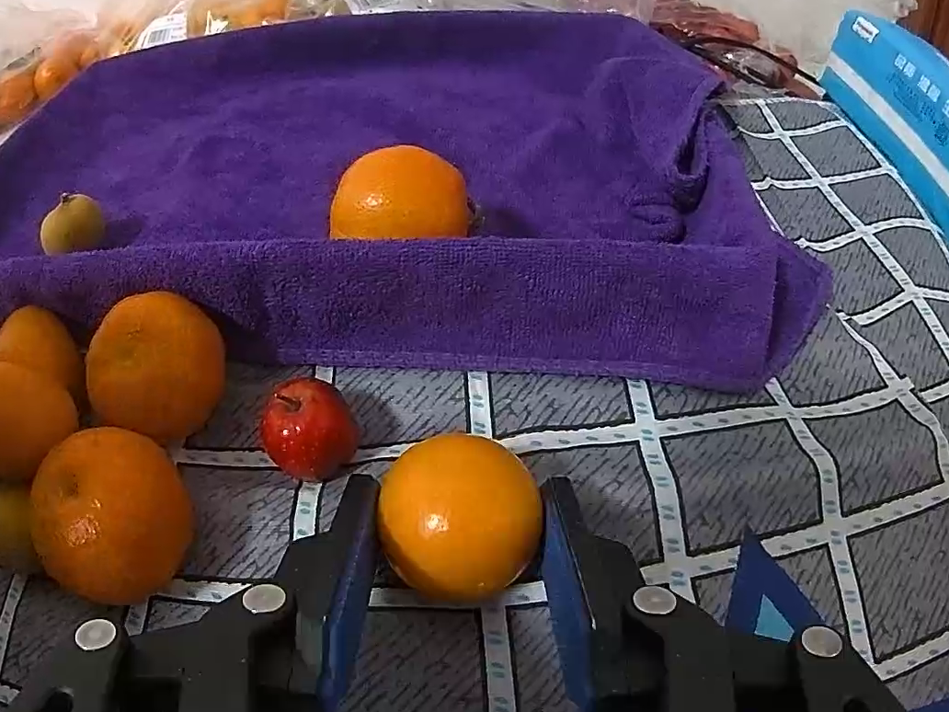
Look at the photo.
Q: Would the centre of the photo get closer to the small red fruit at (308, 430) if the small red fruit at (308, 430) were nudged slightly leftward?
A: No
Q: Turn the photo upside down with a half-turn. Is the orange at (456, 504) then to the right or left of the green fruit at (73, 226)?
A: Left
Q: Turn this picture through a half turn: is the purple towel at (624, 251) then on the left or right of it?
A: Left
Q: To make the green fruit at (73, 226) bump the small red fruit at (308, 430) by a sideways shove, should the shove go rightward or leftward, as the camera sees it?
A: Rightward
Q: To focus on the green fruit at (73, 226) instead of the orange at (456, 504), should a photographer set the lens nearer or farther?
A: Farther
